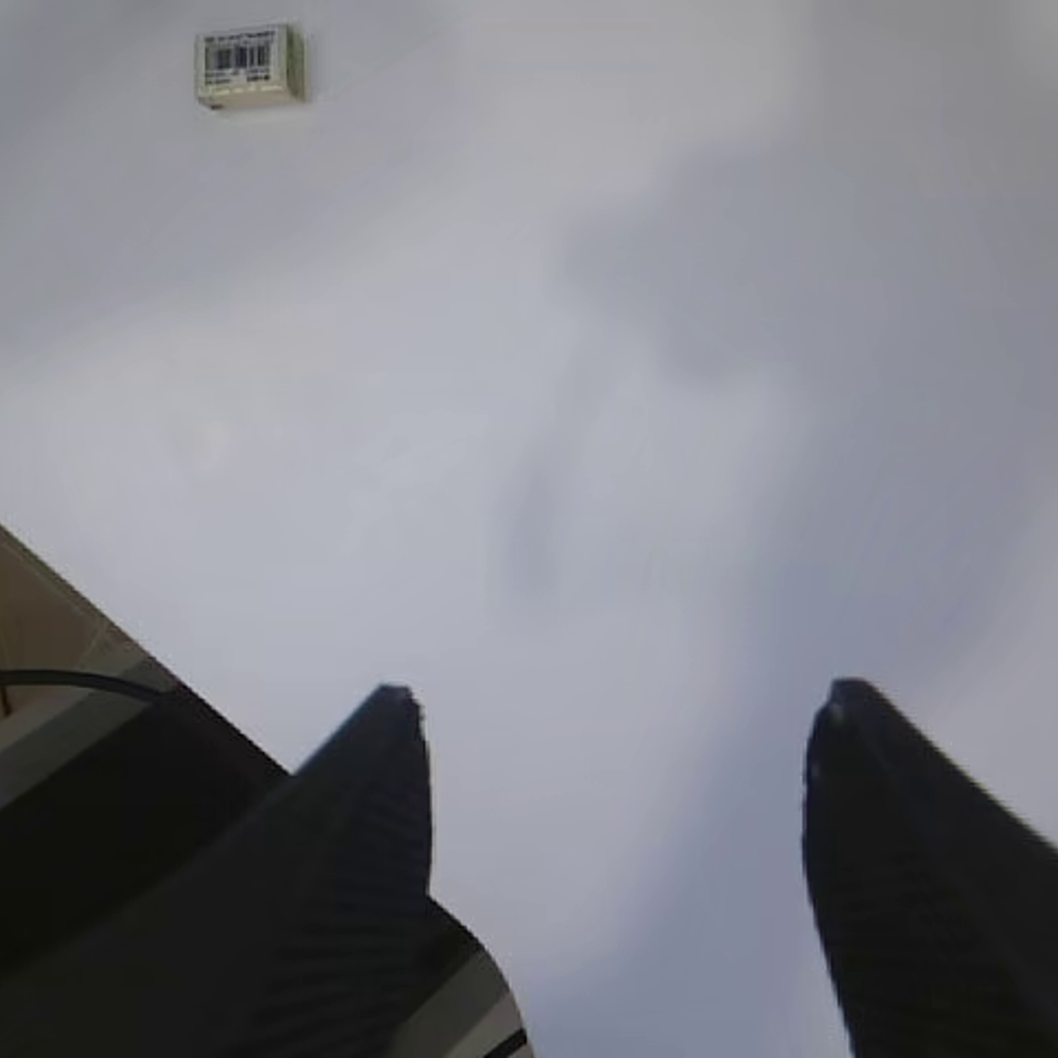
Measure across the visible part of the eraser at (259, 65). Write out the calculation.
Real size ≈ 3.6 cm
Edges: (194, 75), (308, 59)
Size in pixels = √((308 − 194)² + (75 − 59)²) = 115 px
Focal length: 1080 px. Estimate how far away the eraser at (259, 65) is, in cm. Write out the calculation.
Distance from the camera = focal length × real size / size in pixels = 1080 × 3.6 / 115 = 33.8 cm
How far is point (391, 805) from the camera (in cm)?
10.1
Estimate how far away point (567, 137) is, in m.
0.340
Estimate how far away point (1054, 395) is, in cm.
31.0
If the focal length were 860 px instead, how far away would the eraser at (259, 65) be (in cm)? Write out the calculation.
Distance from the camera = focal length × real size / size in pixels = 860 × 3.6 / 115 = 26.9 cm
